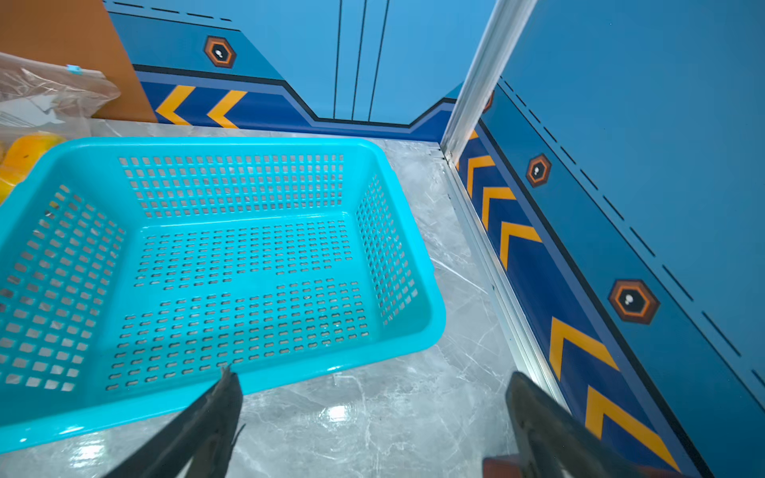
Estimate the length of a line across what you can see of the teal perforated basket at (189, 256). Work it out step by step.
Real size ≈ 24.0 cm
Edge pixels: (164, 138), (219, 367)
Size in the image = √((219 - 164)² + (367 - 138)²) = 236 px
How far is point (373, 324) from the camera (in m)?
0.326
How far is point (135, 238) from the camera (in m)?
0.331
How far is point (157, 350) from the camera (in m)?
0.270
